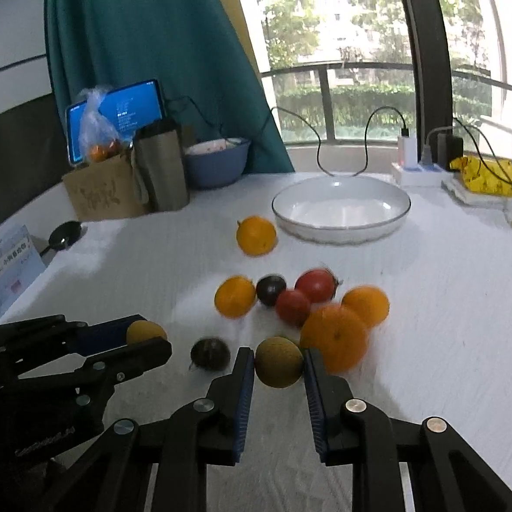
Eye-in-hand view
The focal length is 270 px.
distance camera the lone orange
No need to be exact.
Answer:
11 in
Can you tell how far the tablet is from the camera? No need to be exact.
Answer:
17 in
Report the depth value at the blue bowl. No need to be exact.
Answer:
18 in
Quick one: the empty white plate or the cardboard box, which is farther out from the camera?
Answer:
the cardboard box
Find the depth of the steel tumbler. No need to be exact.
Answer:
15 in
